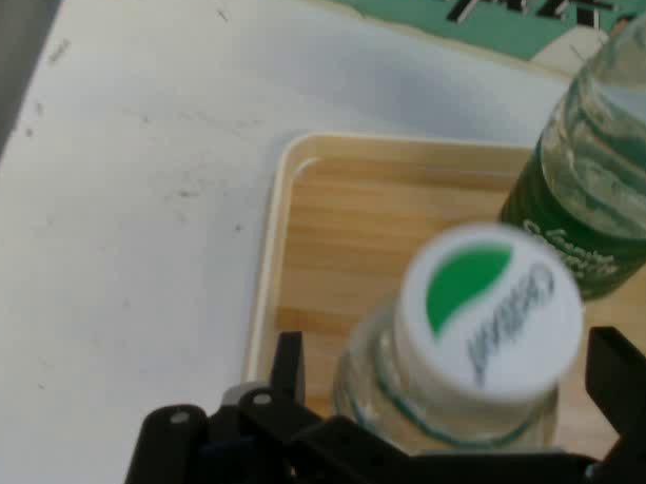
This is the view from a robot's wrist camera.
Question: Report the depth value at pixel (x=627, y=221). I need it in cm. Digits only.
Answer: 21.1

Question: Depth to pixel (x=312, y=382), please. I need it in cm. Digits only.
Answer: 29.8

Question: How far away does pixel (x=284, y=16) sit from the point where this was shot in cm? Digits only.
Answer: 38.9

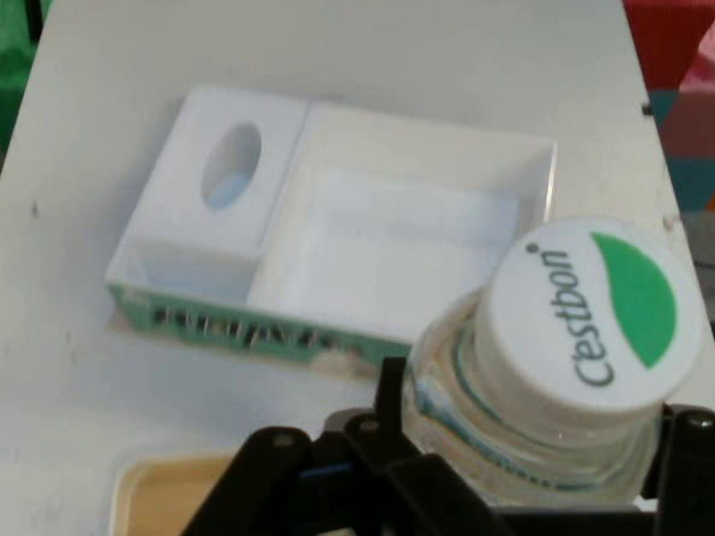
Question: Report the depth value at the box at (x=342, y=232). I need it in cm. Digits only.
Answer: 62.2

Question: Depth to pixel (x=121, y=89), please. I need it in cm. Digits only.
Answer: 71.6

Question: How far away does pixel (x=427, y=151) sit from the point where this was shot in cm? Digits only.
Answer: 60.7

